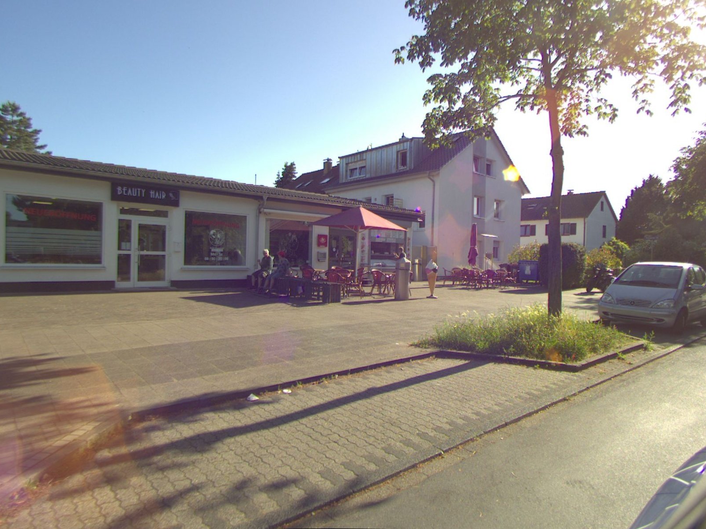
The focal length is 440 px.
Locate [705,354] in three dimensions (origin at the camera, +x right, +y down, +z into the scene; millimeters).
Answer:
(5993, 1474, 7776)

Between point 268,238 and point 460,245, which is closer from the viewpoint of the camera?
point 268,238

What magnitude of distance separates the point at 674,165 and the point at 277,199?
24.3 meters

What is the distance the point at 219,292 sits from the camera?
13332 millimetres

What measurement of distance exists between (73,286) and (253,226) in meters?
6.01

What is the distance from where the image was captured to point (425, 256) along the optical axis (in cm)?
2561

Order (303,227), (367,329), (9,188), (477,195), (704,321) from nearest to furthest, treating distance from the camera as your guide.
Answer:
(367,329) < (9,188) < (704,321) < (303,227) < (477,195)

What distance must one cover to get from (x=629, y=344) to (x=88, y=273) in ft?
43.3

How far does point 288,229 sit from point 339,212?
5203 mm

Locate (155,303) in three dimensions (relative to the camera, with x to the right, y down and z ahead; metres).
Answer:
(-4.86, 0.92, 10.59)

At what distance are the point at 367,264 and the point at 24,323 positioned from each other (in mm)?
13571

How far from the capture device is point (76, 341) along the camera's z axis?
6382 mm

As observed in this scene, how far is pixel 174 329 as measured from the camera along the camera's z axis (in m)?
7.55

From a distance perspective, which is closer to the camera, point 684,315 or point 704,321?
point 684,315

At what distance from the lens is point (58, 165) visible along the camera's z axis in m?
11.3

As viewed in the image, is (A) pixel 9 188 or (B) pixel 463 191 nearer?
(A) pixel 9 188

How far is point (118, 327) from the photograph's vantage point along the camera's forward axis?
753 centimetres

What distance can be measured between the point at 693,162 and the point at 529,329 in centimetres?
2347

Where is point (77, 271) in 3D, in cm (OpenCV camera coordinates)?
(-781, 20, 1206)

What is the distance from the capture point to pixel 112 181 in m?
12.5

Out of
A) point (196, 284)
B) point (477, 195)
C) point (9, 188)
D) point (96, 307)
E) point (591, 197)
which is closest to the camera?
point (96, 307)

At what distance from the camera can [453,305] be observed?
12548 mm

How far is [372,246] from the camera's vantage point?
23.3 m
